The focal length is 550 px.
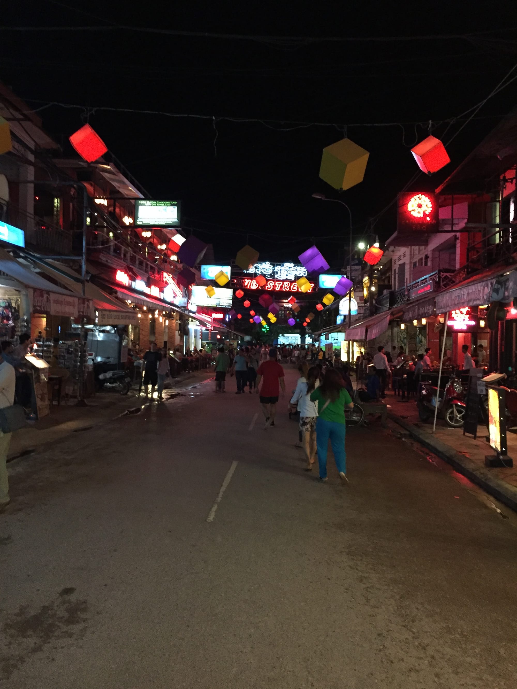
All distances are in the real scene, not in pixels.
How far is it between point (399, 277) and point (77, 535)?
104 ft

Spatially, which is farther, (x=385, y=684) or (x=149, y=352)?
(x=149, y=352)

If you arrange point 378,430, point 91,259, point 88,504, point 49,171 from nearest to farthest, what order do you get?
point 88,504
point 378,430
point 49,171
point 91,259

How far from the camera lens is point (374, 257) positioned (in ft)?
66.5

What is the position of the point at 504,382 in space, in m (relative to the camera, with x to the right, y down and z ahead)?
(6.20, 0.95, 13.80)

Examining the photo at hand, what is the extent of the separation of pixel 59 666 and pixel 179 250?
1977 centimetres

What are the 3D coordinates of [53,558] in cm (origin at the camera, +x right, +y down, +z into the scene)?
(-182, 190, 485)

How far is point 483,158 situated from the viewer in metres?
16.7

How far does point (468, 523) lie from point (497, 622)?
2.53 metres

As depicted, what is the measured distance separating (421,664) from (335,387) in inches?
176

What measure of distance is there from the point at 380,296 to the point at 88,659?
114ft

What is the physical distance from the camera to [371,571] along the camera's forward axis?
481cm

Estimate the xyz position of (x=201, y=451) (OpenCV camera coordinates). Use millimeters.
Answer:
(-1042, 1953, 9961)

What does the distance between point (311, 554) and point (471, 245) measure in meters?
17.1

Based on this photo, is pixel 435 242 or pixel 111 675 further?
pixel 435 242

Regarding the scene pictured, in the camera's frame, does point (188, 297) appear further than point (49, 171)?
Yes

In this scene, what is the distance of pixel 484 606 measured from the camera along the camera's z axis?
4188 mm

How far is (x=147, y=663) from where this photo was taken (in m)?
3.27

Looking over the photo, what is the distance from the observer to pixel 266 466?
881 centimetres

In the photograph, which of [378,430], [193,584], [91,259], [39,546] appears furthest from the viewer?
[91,259]

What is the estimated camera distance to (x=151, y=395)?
65.4 ft

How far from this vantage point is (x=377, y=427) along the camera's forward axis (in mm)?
14203

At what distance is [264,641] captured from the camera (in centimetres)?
354
